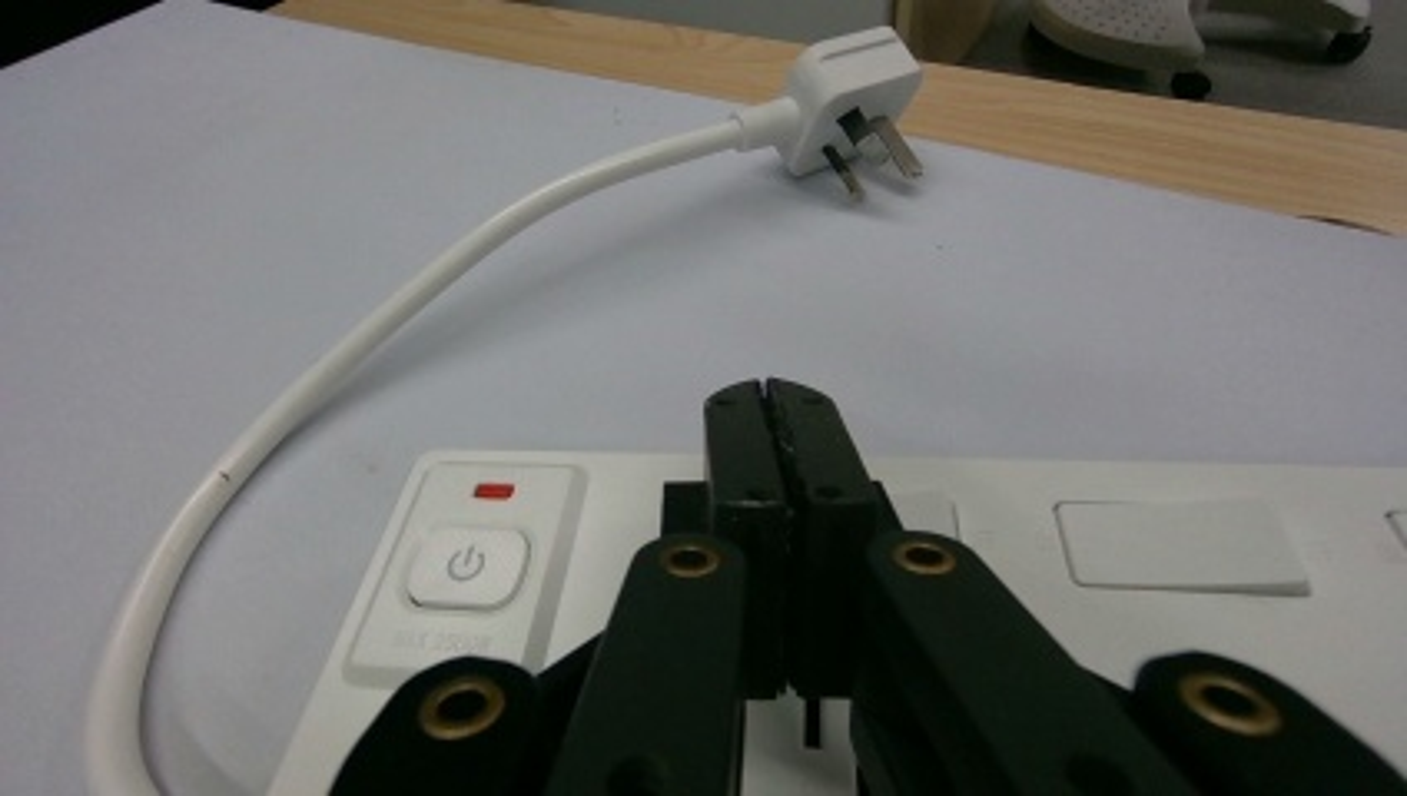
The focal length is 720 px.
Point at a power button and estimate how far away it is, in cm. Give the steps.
Pixel: (466, 565)
Endpoints: (409, 568), (525, 568)
Apparent size = 525 - 409 = 116 px
True size: about 1.8 cm
Depth = focal length * true size / apparent size = 720 * 1.8 / 116 = 11.2 cm
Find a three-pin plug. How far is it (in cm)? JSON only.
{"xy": [851, 101], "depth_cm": 18.9}
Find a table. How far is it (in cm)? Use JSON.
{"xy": [250, 184], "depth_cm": 25.4}
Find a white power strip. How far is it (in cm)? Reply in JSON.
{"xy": [1159, 548], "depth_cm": 10.0}
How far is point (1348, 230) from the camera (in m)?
0.18
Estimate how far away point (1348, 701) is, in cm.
8.5
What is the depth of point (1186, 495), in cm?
10.5
